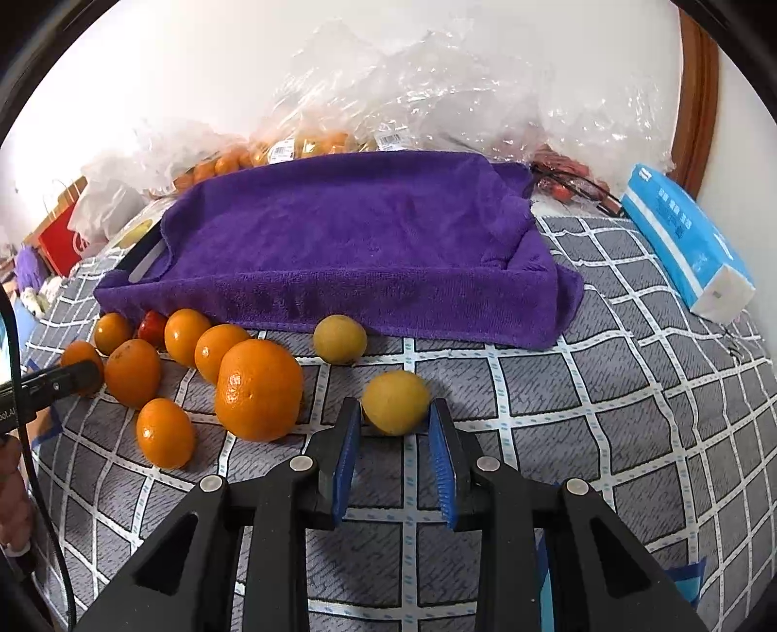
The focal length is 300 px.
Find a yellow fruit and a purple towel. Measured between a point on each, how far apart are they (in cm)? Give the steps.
Yellow fruit: at (396, 400), depth ≈ 10.7 cm
Purple towel: at (350, 243), depth ≈ 20.7 cm
Gap in the image plane ≈ 9.4 cm
Depth gap = 20.7 − 10.7 = 10.0 cm
Distance = √(gap in the image plane² + depth gap²) = √(9.4² + 10.0²) = 13.7 cm
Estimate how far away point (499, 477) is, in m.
0.068
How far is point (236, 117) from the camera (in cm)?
37.6
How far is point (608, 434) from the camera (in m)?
0.104
